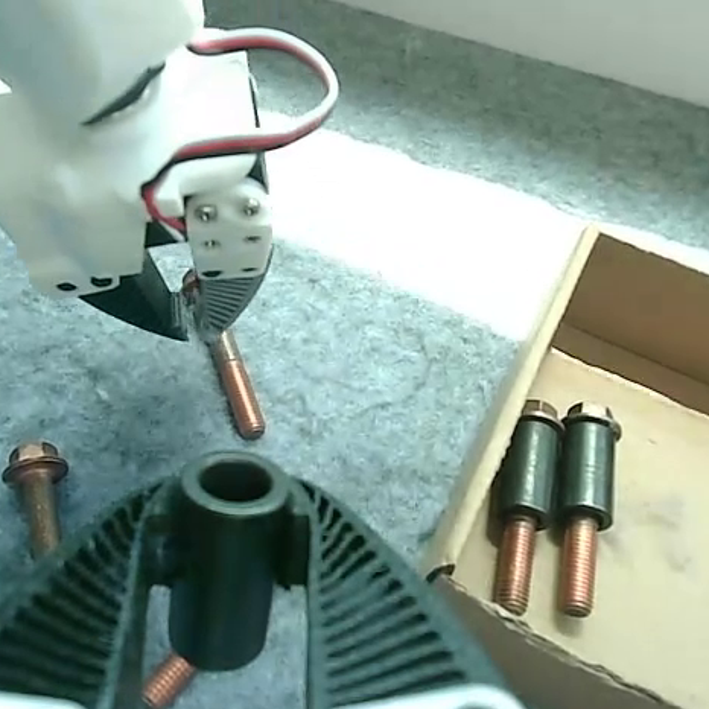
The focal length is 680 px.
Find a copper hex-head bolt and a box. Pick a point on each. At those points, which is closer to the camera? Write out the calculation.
Copper hex-head bolt: pixel (588, 470), depth ~ 22.7 cm
Box: pixel (635, 333), depth ~ 27.4 cm
Comparison: 22.7 < 27.4
Answer: copper hex-head bolt
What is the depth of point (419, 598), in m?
0.091
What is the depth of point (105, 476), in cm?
23.4
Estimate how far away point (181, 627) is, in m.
0.120
